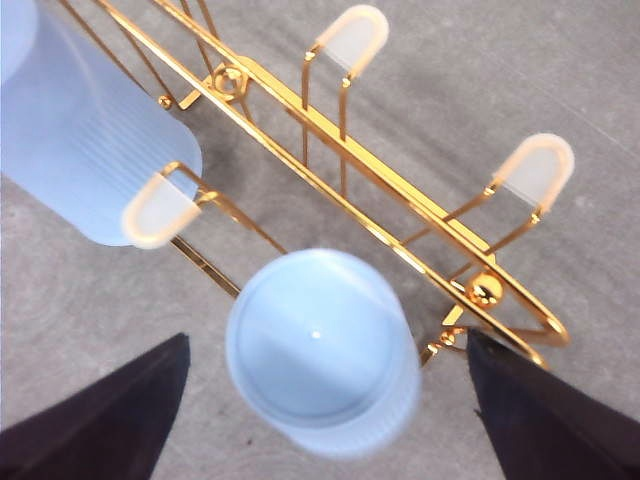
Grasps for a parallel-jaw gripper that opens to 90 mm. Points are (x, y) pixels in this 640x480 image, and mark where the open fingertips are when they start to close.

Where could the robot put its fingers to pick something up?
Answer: [[448, 307], [449, 369]]

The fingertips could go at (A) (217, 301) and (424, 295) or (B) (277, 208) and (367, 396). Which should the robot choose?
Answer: A

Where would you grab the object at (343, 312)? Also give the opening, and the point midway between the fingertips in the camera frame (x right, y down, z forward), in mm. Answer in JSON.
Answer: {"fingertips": [[253, 254], [405, 457]], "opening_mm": 89, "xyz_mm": [-1, 41, 163]}

